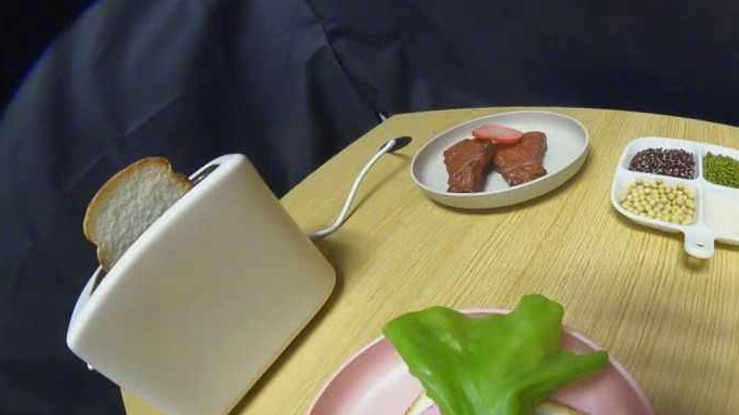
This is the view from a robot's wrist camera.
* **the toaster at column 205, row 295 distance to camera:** 9.6 inches
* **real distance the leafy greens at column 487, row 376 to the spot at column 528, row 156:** 12.3 inches
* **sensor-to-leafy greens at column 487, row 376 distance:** 4.8 inches
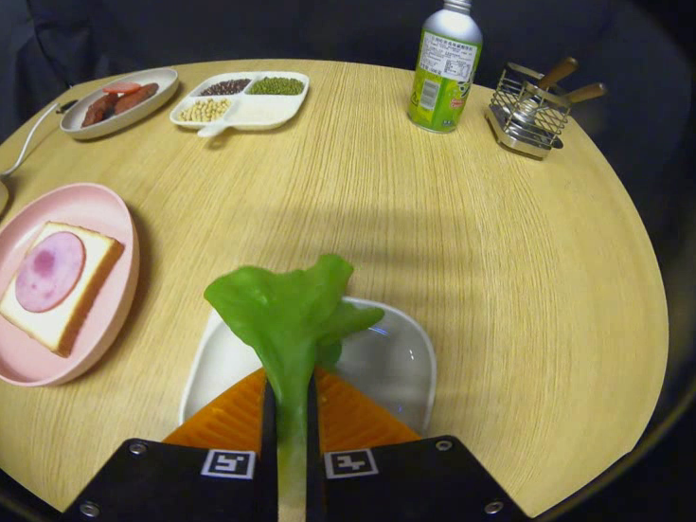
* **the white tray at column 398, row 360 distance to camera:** 7.3 inches
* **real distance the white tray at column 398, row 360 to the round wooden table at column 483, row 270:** 4.3 inches
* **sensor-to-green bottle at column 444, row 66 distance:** 9.4 inches
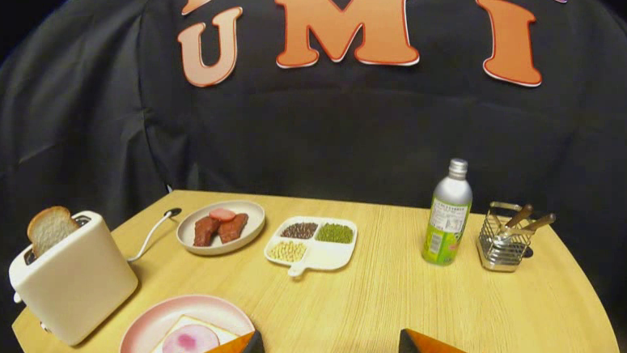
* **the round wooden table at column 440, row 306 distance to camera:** 12.0 inches
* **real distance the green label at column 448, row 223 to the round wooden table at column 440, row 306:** 5.7 inches
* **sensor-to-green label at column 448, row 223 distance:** 14.4 inches
